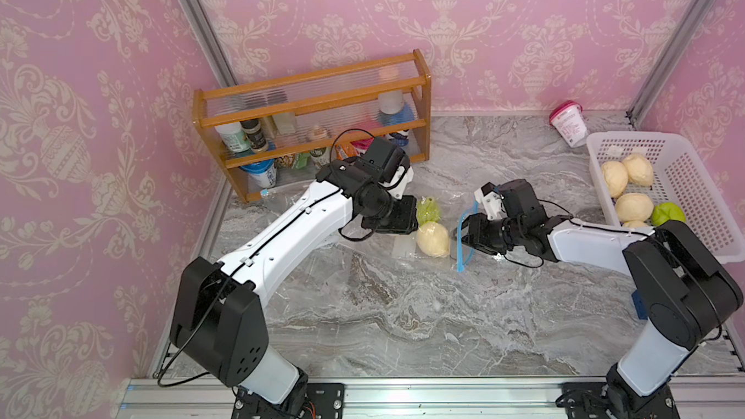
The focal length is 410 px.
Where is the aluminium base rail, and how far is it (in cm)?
(515, 415), 75.0 cm
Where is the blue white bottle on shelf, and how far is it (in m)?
(393, 110), 1.018 m
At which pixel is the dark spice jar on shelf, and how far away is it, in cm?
(252, 126), 88.3 cm
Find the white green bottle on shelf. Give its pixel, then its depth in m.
(233, 135), 0.904 m
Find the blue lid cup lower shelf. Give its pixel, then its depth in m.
(263, 173), 0.978 m
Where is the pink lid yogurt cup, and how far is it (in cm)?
(566, 116), 113.4 cm
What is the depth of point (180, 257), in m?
0.949
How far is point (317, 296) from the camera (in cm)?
88.4
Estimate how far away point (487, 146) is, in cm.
114.9
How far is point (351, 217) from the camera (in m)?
0.583
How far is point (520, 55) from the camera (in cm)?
109.3
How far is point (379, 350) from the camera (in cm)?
81.6
